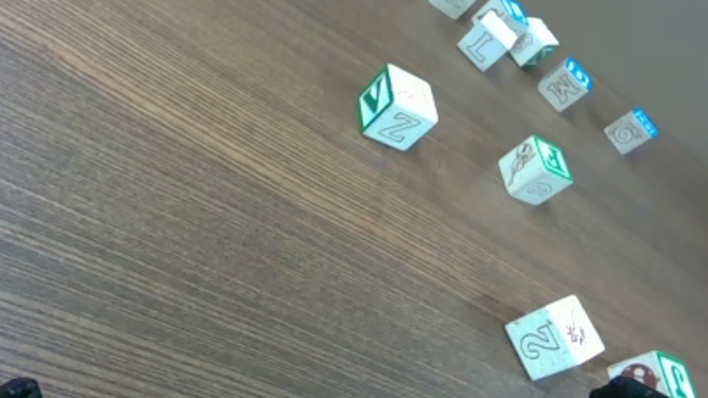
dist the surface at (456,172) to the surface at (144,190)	20.0 cm
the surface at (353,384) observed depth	22.3 cm
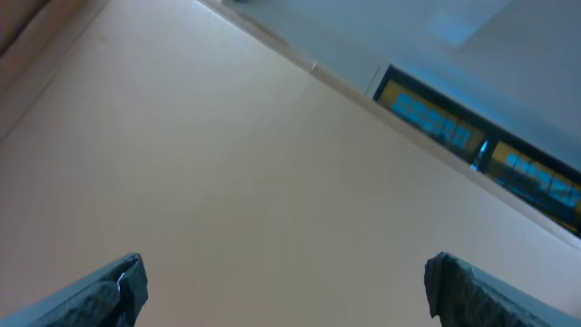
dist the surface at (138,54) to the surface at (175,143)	22.0 cm
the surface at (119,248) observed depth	59.6 cm
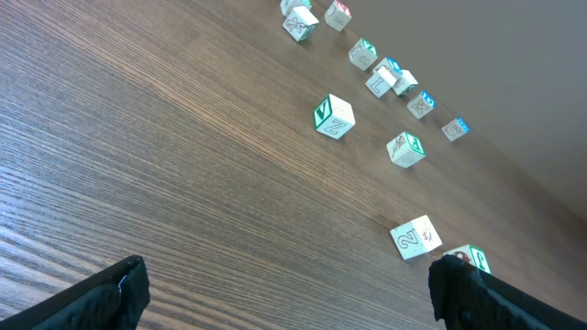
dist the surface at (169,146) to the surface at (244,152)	5.9 cm
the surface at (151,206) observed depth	17.9 cm
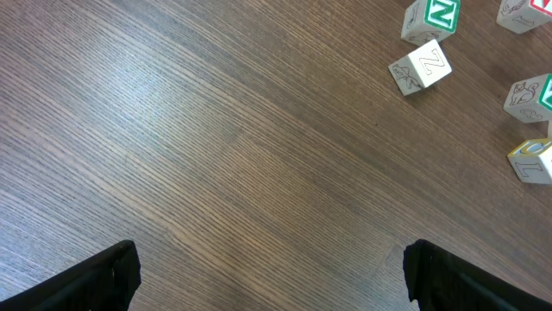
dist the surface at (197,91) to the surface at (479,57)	27.0 cm
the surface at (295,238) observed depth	23.0 cm
